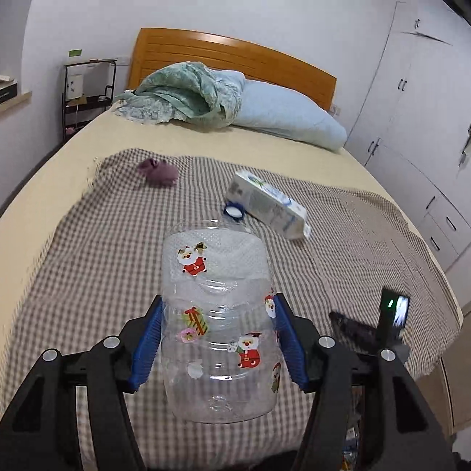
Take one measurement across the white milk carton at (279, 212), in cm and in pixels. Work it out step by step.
Real size: about 23.1 cm
Edges: (231, 180), (310, 232)
Apparent size = sqrt((310 - 231)^2 + (232 - 180)^2) = 95 px
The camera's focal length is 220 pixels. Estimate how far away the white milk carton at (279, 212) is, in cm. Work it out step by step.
Distance = focal length * real size / apparent size = 220 * 23.1 / 95 = 53.5 cm
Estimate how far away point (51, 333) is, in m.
0.248
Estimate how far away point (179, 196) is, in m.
0.532
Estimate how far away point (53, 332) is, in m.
0.250
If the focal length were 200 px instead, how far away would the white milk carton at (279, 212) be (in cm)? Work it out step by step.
Distance = focal length * real size / apparent size = 200 * 23.1 / 95 = 48.6 cm
